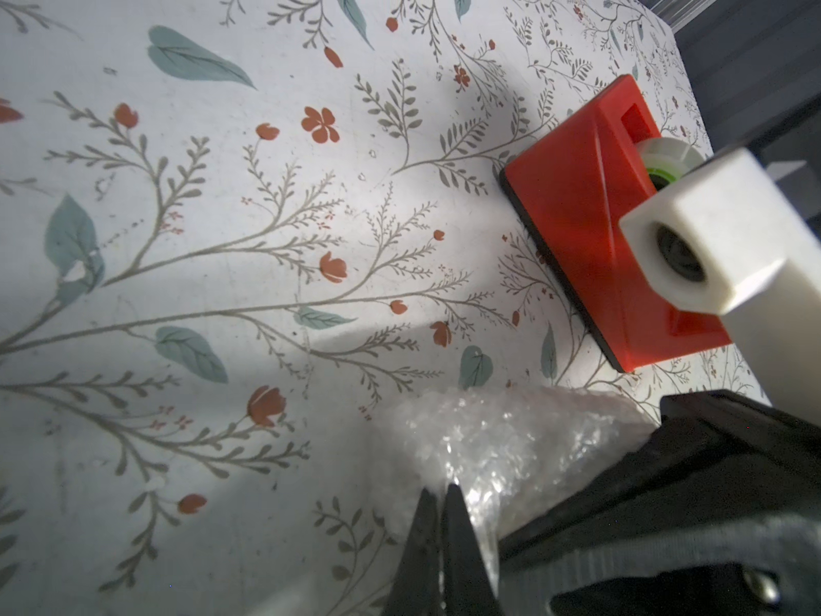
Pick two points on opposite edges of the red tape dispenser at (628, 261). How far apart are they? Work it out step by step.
Real size: about 14.5 cm
Endpoints: (562, 122), (675, 357)
Size in the image = sqrt((675 - 562)^2 + (357 - 122)^2) = 261 px
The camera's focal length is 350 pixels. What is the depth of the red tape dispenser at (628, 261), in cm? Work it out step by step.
Distance = focal length * real size / size in the image = 350 * 14.5 / 261 = 19.4 cm
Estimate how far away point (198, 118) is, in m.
0.122
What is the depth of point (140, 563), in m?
0.091
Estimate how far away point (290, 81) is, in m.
0.146
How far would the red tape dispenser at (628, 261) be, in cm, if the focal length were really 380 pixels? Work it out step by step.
Distance = focal length * real size / size in the image = 380 * 14.5 / 261 = 21.1 cm
